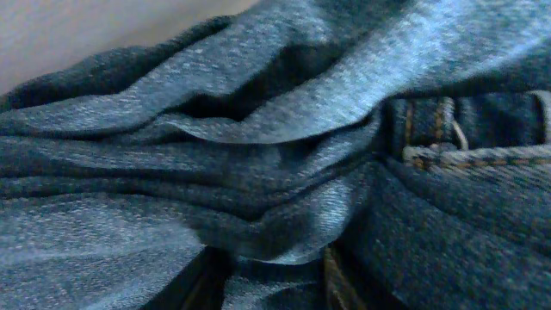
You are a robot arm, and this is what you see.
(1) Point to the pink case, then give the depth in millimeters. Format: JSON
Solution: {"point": null, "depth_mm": null}
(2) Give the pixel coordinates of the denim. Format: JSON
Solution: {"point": [275, 147]}
